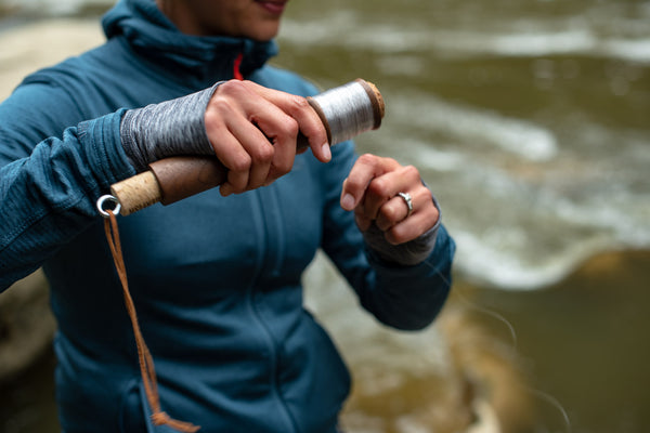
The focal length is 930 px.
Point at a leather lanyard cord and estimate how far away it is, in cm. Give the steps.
Pixel: (137, 333)
Endpoints: (106, 210), (171, 427)
Apparent span = sqrt((171 - 106)^2 + (427 - 210)^2) = 227 px
True span ≈ 19.9 cm
Distance from the camera = focal length * true span / apparent span = 930 * 19.9 / 227 = 81.5 cm
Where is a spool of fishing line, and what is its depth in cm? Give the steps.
Pixel: (209, 172)
Endpoints: (116, 200), (382, 99)
Apparent span = sqrt((382 - 116)^2 + (200 - 99)^2) = 285 px
True span ≈ 22.9 cm
Distance from the camera = focal length * true span / apparent span = 930 * 22.9 / 285 = 74.7 cm
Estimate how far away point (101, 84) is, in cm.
87.3
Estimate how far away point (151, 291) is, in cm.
86.9
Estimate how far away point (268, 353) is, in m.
0.934
